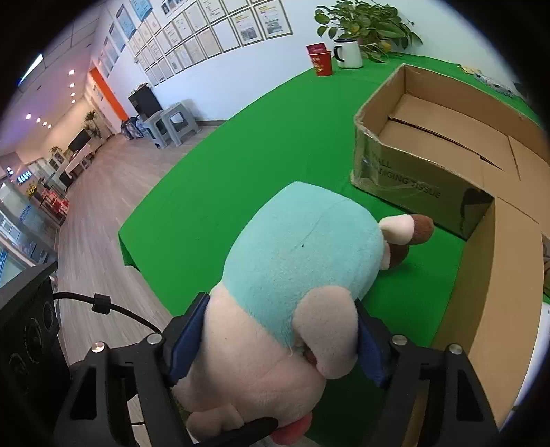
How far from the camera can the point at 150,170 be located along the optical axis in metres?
2.24

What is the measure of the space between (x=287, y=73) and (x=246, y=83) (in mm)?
449

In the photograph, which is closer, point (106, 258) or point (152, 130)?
point (106, 258)

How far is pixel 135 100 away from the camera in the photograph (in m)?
2.34

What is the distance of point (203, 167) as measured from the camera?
0.36 metres

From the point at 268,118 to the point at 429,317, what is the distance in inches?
16.85

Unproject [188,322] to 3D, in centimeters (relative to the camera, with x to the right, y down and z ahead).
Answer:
(-3.8, 4.2, 8.0)

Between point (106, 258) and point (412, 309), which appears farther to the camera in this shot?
point (106, 258)

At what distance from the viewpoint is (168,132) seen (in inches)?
89.57

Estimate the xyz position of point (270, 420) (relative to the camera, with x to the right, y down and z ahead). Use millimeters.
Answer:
(-2, 91, 66)

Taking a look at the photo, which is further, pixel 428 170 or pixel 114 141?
pixel 114 141

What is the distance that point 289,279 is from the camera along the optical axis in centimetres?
8.6

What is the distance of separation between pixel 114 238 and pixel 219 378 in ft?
7.51

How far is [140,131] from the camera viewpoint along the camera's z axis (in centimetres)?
326.3

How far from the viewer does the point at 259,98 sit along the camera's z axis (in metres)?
0.51

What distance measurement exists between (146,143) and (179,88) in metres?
1.49

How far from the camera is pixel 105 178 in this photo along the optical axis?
298.8 cm

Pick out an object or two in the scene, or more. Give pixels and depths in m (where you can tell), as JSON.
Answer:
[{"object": "red cup", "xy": [321, 63], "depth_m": 0.487}, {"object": "plush toy", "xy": [302, 255], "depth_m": 0.092}, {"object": "green table", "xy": [274, 137], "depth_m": 0.347}, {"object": "potted plant", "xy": [364, 20]}, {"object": "white mug", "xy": [349, 55]}, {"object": "open cardboard box", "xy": [413, 179], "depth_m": 0.145}]
